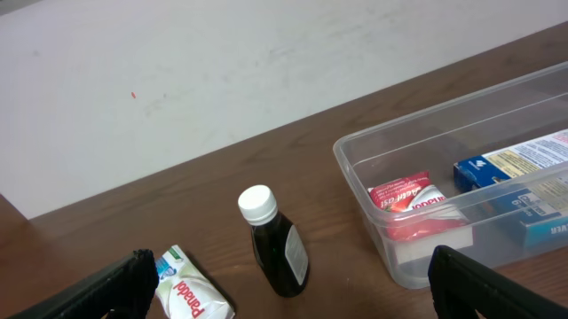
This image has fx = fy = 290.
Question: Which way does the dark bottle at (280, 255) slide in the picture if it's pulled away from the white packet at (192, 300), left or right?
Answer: Right

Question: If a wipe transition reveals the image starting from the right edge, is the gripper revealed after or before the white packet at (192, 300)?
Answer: Before

